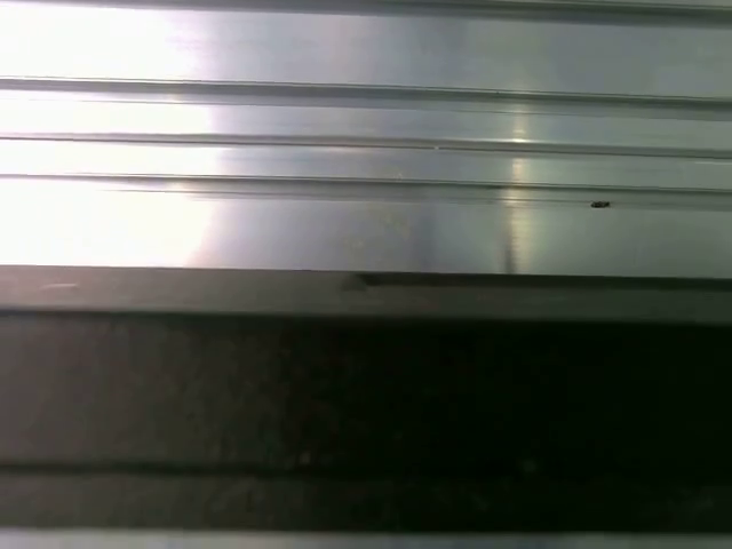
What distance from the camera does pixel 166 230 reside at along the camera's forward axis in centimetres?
21.2

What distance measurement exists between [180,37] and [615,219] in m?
0.214

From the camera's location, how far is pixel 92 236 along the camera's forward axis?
210 mm

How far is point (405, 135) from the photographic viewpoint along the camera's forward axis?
0.201 meters

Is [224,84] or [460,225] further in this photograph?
[460,225]

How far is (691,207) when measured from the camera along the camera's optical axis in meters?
0.217

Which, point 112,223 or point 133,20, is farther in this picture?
point 112,223

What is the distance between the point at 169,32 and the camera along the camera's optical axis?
189mm

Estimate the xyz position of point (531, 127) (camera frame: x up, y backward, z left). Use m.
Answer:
(0.068, -0.202, -0.075)

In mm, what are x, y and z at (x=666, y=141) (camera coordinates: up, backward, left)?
(63, -204, -138)

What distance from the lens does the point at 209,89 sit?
194 millimetres

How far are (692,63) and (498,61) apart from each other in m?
0.086

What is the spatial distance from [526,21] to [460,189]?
0.076 metres

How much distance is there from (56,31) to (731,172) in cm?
30.6

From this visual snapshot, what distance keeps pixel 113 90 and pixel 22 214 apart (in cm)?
7.2

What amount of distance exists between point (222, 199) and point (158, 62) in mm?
62

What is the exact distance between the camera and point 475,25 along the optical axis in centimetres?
19.4

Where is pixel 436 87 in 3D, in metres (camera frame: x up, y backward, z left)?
(0.083, -0.195, -0.031)

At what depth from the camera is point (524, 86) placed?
0.196 meters

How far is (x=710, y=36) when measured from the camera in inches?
7.73
